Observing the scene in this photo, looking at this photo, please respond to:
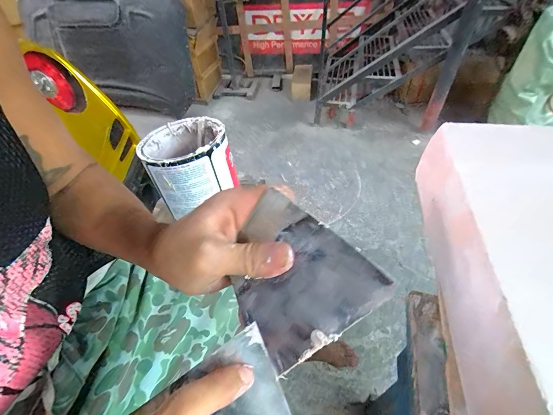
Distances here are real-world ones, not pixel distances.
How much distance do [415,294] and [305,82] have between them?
2.533 metres

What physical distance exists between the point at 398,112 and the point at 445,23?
0.724m

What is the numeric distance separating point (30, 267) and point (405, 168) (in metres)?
1.908

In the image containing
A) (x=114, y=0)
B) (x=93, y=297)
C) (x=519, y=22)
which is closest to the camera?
(x=93, y=297)

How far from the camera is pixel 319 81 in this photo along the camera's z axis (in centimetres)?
240.8

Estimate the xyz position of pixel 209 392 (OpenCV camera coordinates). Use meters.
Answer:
(-0.039, 0.107, 0.159)

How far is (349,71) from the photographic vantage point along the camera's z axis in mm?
2536

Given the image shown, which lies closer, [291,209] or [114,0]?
[291,209]

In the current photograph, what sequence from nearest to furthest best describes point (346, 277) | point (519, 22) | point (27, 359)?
point (346, 277), point (27, 359), point (519, 22)

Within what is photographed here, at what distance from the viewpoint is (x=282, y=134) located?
7.722ft

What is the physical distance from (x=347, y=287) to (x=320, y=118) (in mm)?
2211

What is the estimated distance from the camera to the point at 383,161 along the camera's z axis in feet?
5.915

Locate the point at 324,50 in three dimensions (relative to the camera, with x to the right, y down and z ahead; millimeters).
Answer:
(444, -1452, 2538)

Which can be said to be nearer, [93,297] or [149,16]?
[93,297]

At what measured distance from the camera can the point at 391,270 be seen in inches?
51.35

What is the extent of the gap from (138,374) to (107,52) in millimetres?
2669

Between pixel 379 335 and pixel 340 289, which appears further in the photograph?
pixel 379 335

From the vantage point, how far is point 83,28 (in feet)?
6.965

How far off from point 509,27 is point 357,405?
6.824 feet

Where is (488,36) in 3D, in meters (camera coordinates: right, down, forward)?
(1.243, -1.003, 1.603)

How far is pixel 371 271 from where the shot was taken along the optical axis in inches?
6.04

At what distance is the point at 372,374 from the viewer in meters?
0.985

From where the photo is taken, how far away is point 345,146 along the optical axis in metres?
2.044
